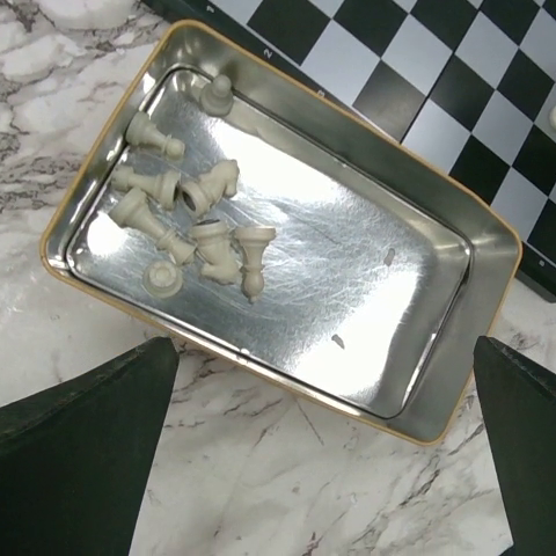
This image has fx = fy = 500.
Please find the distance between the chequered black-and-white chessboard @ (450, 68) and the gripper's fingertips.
19.7 centimetres

